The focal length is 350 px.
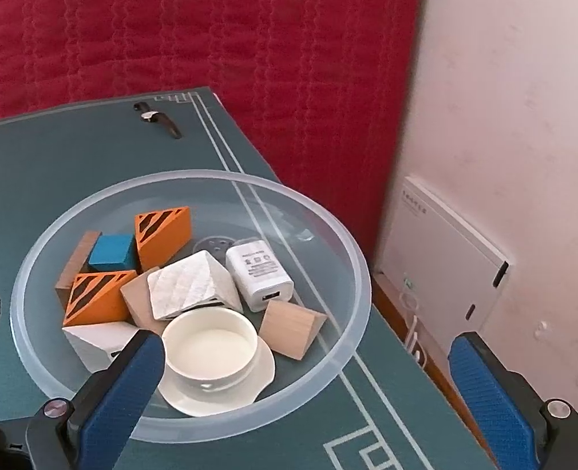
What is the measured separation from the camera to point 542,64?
0.470 meters

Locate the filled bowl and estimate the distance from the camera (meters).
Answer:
(351, 330), 0.176 meters

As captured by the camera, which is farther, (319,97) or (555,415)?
(319,97)

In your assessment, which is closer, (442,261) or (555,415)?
(555,415)

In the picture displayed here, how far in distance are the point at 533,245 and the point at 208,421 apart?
673 mm

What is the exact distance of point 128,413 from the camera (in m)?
0.081

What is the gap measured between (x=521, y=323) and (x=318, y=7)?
798 mm

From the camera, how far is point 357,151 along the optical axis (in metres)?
0.886

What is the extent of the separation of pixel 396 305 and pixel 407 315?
0.057m

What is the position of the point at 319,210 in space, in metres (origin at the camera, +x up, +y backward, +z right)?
(0.018, -0.264, 0.022)

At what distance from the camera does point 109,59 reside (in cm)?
56.9

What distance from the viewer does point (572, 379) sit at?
46.9 cm

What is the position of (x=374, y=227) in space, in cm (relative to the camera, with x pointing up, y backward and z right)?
(2.3, -106.1, 26.2)

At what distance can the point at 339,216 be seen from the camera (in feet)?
3.219

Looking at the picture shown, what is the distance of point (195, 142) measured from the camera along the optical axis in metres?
0.438

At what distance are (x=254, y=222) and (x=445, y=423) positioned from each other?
207 mm

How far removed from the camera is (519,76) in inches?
20.80

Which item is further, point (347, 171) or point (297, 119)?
point (347, 171)

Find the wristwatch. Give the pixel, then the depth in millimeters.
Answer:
(159, 119), 477 millimeters
